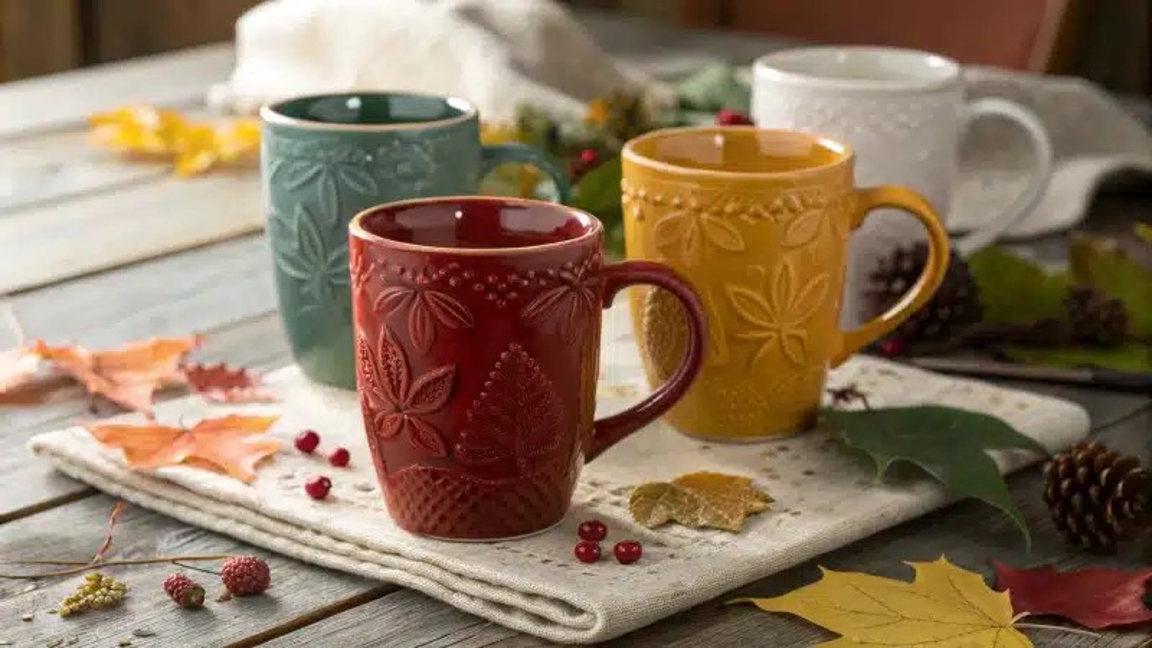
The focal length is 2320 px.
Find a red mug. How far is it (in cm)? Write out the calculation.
Position in the image: (490, 359)
Opposite edges: (484, 537), (496, 198)
Size in pixels = √((496 - 484)² + (537 - 198)²) = 339 px
Real size ≈ 10.9 cm
Distance = focal length · real size / size in pixels = 2320 · 10.9 / 339 = 74.6 cm
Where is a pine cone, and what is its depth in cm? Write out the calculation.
Position in the image: (941, 306)
Opposite edges: (873, 271), (979, 320)
Size in pixels = √((979 - 873)² + (320 - 271)²) = 117 px
Real size ≈ 4.8 cm
Distance = focal length · real size / size in pixels = 2320 · 4.8 / 117 = 95.2 cm
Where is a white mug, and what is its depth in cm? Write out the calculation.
Position in the image: (890, 136)
Opposite edges: (775, 52), (1014, 222)
Size in pixels = √((1014 - 775)² + (222 - 52)²) = 293 px
Real size ≈ 12.3 cm
Distance = focal length · real size / size in pixels = 2320 · 12.3 / 293 = 97.4 cm
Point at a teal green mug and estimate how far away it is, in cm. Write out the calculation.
Position in the image: (350, 182)
Opposite edges: (281, 317), (434, 98)
Size in pixels = √((434 - 281)² + (317 - 98)²) = 267 px
Real size ≈ 10.0 cm
Distance = focal length · real size / size in pixels = 2320 · 10.0 / 267 = 86.9 cm
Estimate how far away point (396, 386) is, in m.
0.74
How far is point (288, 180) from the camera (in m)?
0.87
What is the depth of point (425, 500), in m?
0.74
